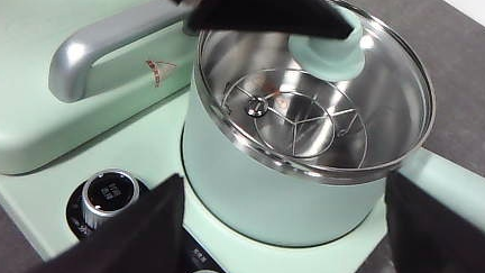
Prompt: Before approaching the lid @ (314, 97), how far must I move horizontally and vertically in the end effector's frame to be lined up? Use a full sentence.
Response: Move the gripper 2.3 centimeters to the right and 8.5 centimeters down.

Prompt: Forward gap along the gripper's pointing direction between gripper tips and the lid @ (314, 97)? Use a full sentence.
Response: The along-axis distance from the fingertips to the lid @ (314, 97) works out to 23.9 centimeters.

